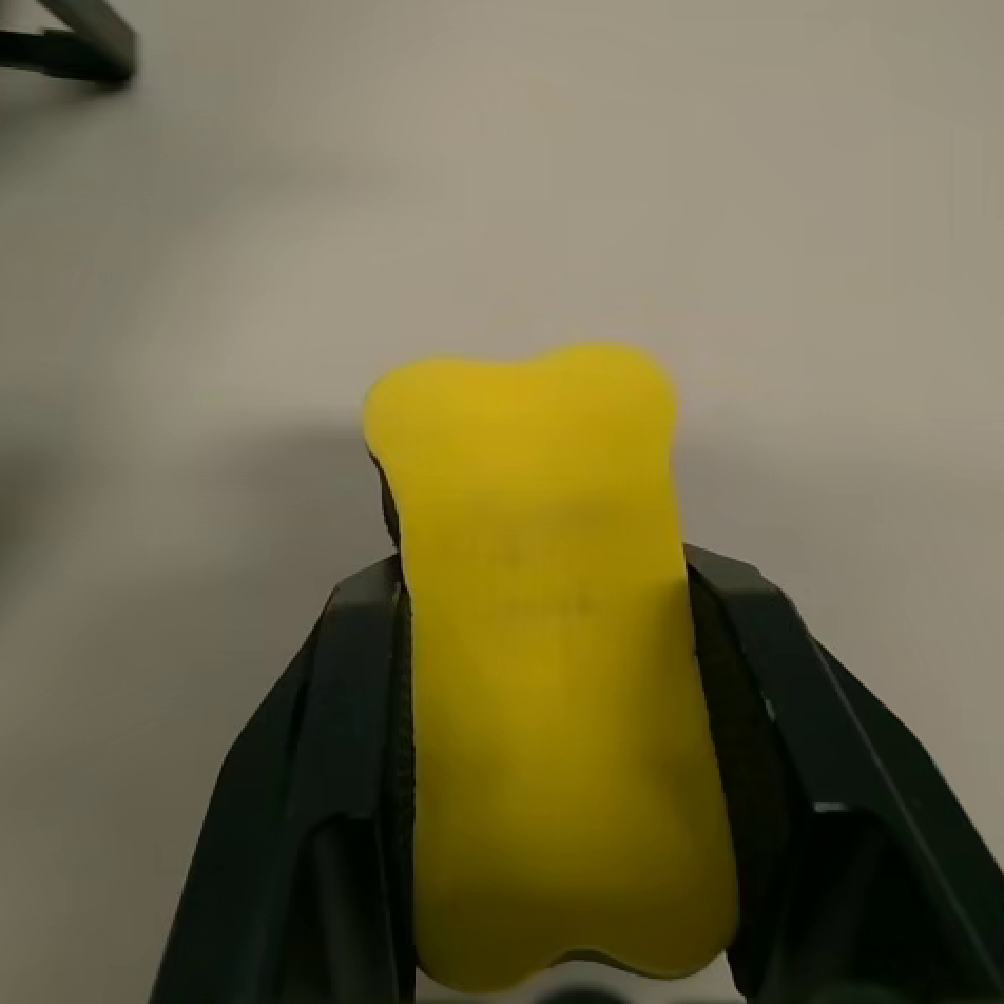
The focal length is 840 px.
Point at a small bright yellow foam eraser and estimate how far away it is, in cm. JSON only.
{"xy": [572, 821], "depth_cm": 7.5}
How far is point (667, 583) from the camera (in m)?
0.085
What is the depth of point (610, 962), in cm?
7.4
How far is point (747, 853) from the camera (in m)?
0.069
